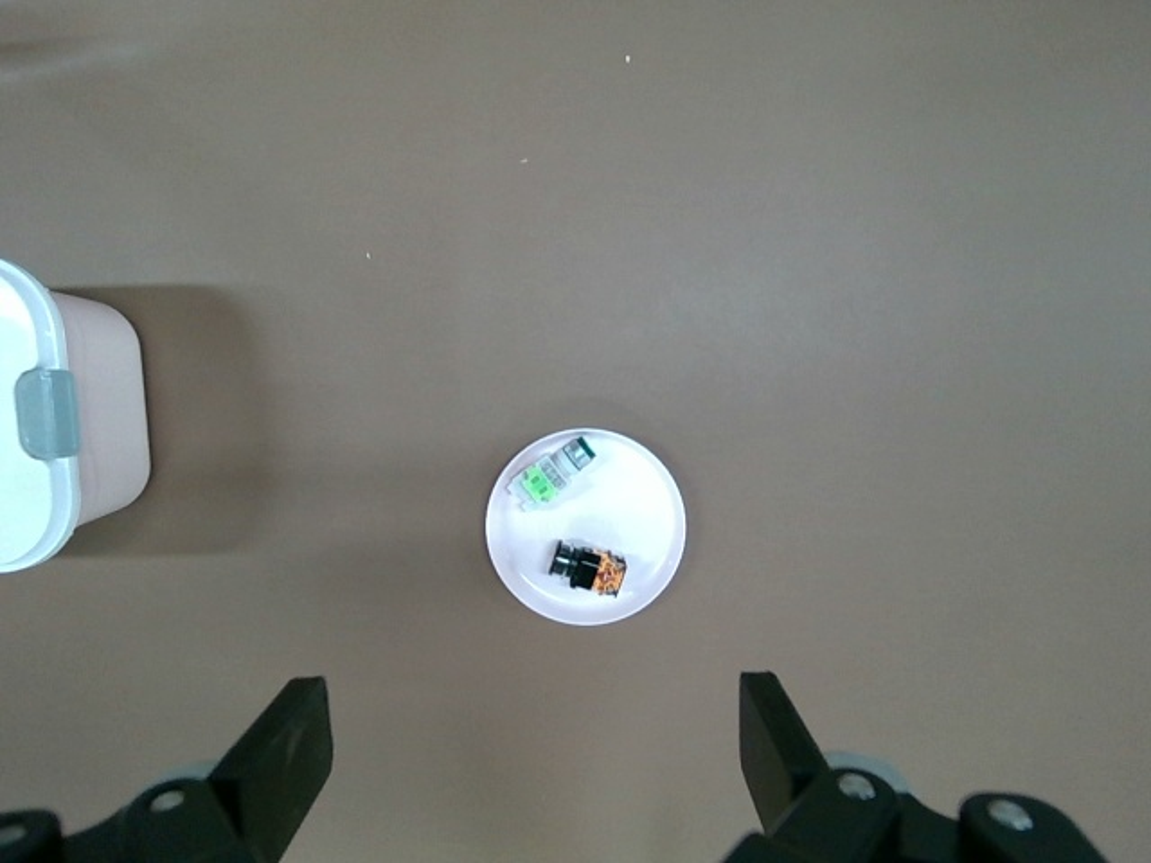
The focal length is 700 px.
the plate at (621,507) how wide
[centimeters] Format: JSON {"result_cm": 18.4}
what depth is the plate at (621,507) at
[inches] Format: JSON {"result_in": 25.8}
